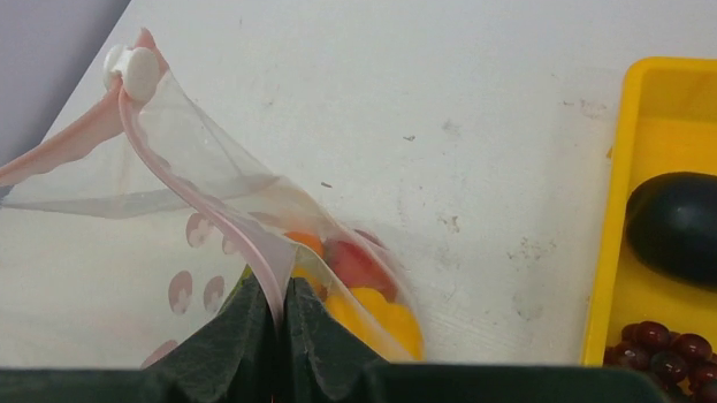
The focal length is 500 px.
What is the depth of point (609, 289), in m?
0.328
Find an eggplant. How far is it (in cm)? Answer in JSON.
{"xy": [700, 222], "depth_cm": 32.1}
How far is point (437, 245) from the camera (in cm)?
43.8
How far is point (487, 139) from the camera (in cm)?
45.9
